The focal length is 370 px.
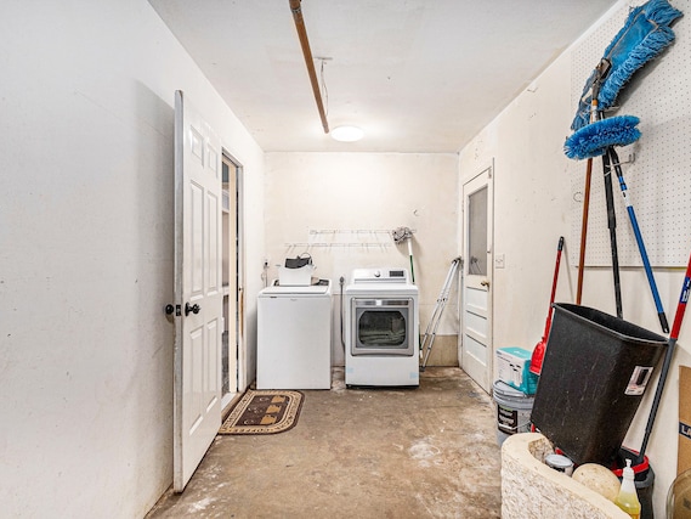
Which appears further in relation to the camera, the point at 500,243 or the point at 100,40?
the point at 500,243

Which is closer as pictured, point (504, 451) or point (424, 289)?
point (504, 451)

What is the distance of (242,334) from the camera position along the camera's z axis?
3.33 metres

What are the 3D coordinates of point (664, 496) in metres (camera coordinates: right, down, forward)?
(1.19, 0.89, 1.36)

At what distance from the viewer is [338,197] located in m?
4.05

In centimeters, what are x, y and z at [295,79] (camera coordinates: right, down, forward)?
(-33, -118, 241)

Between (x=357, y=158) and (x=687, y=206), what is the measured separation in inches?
122

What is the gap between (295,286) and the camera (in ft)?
11.9

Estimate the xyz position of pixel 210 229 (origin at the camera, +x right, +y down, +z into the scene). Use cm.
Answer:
(-83, -19, 225)

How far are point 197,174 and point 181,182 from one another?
229 millimetres

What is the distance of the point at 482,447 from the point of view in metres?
2.29

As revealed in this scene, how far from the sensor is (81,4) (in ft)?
4.14

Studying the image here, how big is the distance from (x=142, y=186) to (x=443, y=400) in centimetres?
272

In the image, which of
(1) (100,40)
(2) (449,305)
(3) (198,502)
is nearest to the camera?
(1) (100,40)

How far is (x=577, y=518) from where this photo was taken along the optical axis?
117 cm

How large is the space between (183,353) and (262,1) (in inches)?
66.7

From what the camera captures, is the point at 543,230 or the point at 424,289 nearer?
the point at 543,230

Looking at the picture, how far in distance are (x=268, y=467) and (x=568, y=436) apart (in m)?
1.56

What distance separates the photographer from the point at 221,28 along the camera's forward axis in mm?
1880

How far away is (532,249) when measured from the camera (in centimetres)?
245

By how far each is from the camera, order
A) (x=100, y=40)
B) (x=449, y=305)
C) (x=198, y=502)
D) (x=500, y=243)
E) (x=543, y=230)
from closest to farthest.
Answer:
(x=100, y=40), (x=198, y=502), (x=543, y=230), (x=500, y=243), (x=449, y=305)

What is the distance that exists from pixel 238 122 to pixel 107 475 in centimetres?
265

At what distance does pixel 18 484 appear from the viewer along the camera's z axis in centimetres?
101
